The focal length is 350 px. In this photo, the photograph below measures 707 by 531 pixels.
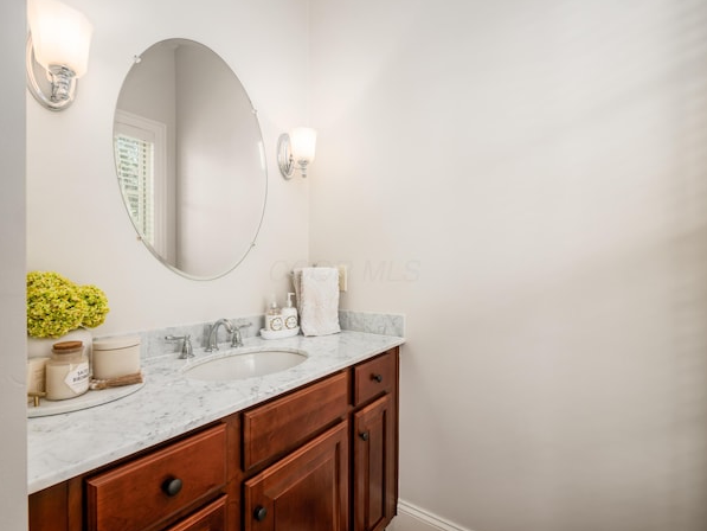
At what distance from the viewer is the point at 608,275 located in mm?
1136

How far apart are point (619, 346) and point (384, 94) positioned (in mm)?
1331

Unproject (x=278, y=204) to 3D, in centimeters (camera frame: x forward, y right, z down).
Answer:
(168, -36, -29)

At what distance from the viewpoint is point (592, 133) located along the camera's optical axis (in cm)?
116

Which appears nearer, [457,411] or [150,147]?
[150,147]

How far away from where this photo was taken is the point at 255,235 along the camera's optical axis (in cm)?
154

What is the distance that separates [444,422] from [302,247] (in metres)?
1.04

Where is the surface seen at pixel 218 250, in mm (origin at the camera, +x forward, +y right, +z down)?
(1389, -539, -59)

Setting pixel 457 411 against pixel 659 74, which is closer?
pixel 659 74

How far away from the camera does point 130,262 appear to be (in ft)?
3.64

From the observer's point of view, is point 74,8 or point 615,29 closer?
point 74,8

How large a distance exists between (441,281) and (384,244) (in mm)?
309

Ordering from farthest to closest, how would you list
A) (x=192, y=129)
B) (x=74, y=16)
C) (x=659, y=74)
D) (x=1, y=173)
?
(x=192, y=129) > (x=659, y=74) > (x=74, y=16) > (x=1, y=173)

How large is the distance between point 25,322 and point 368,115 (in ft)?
5.01

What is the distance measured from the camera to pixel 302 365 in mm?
1102

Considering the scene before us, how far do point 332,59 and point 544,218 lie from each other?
1.27 m

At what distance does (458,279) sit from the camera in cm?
141

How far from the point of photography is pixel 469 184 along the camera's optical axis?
139 centimetres

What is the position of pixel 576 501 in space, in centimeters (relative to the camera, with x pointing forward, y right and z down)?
(119, 74, 79)

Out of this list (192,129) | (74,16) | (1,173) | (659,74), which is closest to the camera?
(1,173)

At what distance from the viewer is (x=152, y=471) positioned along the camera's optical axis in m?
0.64

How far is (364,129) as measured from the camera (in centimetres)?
166

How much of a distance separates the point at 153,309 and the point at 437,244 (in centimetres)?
108
